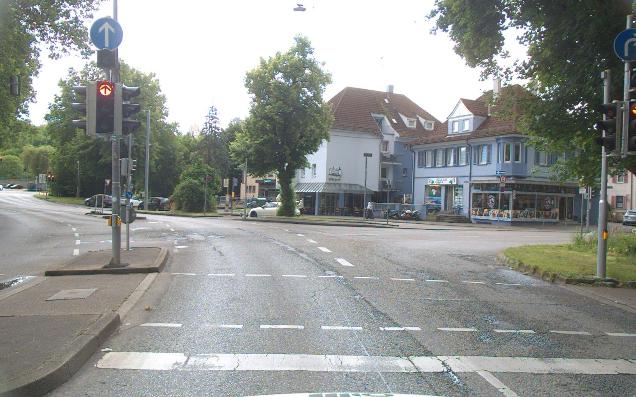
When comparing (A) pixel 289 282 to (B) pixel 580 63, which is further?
(B) pixel 580 63

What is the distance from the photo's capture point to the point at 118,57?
10.4 metres

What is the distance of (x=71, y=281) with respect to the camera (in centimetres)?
930

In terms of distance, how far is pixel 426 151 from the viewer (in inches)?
2108

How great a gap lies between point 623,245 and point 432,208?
32241 mm

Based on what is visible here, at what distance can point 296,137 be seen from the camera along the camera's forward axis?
36920mm

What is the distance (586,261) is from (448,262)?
3899 millimetres

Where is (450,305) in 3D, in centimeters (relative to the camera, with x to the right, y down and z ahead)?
(185, 153, 780)

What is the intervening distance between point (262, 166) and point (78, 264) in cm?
2790

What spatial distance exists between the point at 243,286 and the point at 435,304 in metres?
3.19

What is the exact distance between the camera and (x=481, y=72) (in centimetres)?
1836

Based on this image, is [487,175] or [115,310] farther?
[487,175]

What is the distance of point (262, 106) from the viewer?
3830 centimetres

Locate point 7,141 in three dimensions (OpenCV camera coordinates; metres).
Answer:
(-30.67, -4.98, 51.99)

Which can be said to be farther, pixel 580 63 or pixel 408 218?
pixel 408 218

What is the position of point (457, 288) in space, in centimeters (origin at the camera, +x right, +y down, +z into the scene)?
(236, 156, 937)

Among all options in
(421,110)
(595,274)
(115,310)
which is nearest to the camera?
(115,310)

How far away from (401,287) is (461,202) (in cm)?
4132

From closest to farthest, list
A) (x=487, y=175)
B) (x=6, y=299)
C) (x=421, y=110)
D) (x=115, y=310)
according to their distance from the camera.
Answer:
1. (x=115, y=310)
2. (x=6, y=299)
3. (x=487, y=175)
4. (x=421, y=110)

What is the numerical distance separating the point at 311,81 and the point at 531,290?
26542mm

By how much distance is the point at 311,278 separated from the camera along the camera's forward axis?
9.93 m

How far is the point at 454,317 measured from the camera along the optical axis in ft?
22.9

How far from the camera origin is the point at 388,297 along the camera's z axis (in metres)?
8.22
